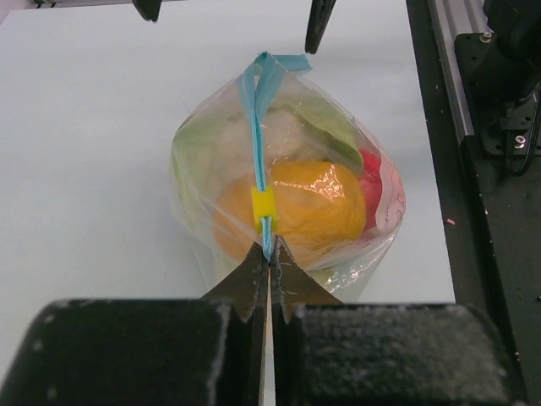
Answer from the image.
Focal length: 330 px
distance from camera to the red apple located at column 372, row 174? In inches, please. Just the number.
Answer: 8.0
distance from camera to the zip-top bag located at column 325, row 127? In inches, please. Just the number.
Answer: 7.8
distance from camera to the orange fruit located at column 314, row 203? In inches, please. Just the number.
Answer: 6.6
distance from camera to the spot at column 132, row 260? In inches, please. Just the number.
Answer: 13.7
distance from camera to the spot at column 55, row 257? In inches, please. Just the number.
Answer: 14.0
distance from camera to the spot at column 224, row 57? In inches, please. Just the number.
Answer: 18.9
